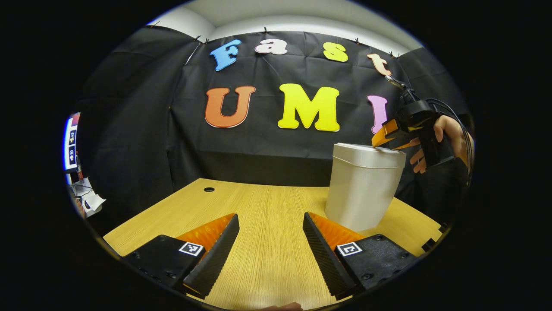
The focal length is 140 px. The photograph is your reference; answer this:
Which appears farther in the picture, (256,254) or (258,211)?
(258,211)

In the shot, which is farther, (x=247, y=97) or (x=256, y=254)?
(x=247, y=97)

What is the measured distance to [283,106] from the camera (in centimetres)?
66.6

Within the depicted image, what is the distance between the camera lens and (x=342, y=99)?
651 mm

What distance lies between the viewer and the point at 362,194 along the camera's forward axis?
27.0 centimetres

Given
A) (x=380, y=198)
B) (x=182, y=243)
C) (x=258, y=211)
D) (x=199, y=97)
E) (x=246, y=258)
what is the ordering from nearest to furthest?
(x=182, y=243)
(x=246, y=258)
(x=380, y=198)
(x=258, y=211)
(x=199, y=97)

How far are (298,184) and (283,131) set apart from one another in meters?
0.324

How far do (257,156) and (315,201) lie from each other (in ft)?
1.197

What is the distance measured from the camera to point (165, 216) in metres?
0.294

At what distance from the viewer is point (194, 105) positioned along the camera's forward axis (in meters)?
0.627

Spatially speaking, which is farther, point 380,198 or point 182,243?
point 380,198

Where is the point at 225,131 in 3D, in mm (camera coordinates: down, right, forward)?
(-159, -252, 664)

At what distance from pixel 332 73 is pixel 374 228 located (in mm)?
902

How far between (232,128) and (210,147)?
0.160 metres

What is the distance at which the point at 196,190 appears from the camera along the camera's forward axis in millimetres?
532

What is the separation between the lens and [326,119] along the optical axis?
2.205ft

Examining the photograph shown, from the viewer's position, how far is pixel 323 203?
19.78 inches

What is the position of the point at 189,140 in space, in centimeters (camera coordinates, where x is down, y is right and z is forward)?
(-11.1, -46.2, 64.7)

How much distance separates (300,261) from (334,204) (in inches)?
8.19

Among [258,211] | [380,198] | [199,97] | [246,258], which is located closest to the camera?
[246,258]

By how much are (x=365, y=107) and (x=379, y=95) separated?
0.644ft

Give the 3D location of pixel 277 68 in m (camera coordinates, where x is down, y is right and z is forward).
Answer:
(-0.586, 0.015, 0.635)

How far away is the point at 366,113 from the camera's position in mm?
632
